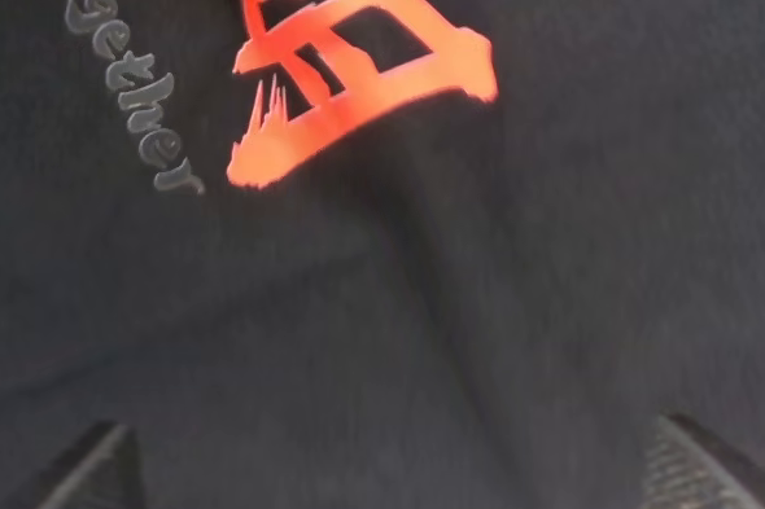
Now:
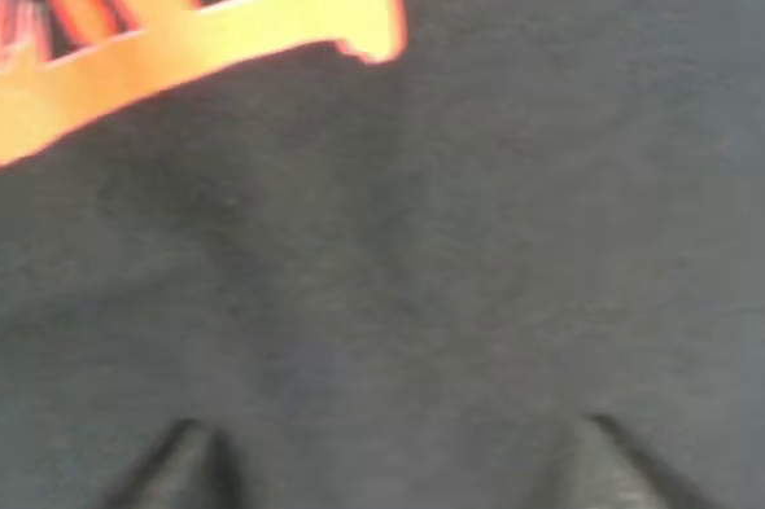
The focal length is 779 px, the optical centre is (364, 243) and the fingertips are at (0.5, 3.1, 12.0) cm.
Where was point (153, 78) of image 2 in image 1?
[353, 119]
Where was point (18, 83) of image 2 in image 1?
[271, 135]
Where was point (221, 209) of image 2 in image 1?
[395, 200]
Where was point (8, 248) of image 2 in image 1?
[265, 239]
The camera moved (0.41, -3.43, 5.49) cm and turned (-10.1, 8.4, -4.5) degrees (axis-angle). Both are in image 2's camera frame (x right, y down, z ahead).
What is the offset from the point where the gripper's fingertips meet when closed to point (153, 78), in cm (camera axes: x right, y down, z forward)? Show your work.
Same point in image 1: (353, 119)
Lens distortion: small
Corrected for the turn = (353, 119) rotated by (10.1, -8.4, 4.5) degrees = (250, -35)
Parallax in y = -35 - 78 = -113 px
Pixels from centre = -35 - 243 = -278 px
Depth = (focal length * move down - pixels from centre * move ahead) / parallax = (779 * (-3.43) - (-278) * 5.49) / (-113) = (-2671.97 - (-1526.22)) / (-113) = -1145.75 / (-113) = 10.1 cm
Right of the camera = (x - centre x) * depth / focal length = (153 - 364) * 10.1 / 779 = -2.7 cm
Down from the camera = (y - centre y) * depth / focal length = (78 - 243) * 10.1 / 779 = -2.1 cm
Offset = (right, down, depth) - fingertips = (-2.7, -2.1, 10.1) - (0.5, 3.1, 12.0) = (-3.2, -5.2, -1.9) cm
Between the fingers? no
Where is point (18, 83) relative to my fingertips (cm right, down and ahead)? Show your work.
Same point in image 1: (271, 135)
Lens distortion: small
Corrected for the turn = (271, 135) rotated by (10.1, -8.4, 4.5) degrees = (161, -28)
Parallax in x = 161 - 18 = 143 px
Pixels from centre = 161 - 364 = -203 px
Depth = (focal length * move right - pixels from centre * move ahead) / parallax = (779 * 0.41 - (-203) * 5.49) / 143 = (319.39 - (-1114.47)) / 143 = 1433.86 / 143 = 10.0 cm
Right of the camera = (x - centre x) * depth / focal length = (18 - 364) * 10.0 / 779 = -4.4 cm
Down from the camera = (y - centre y) * depth / focal length = (83 - 243) * 10.0 / 779 = -2.1 cm
Offset = (right, down, depth) - fingertips = (-4.4, -2.1, 10.0) - (0.5, 3.1, 12.0) = (-4.9, -5.2, -2.0) cm
Between the fingers? no
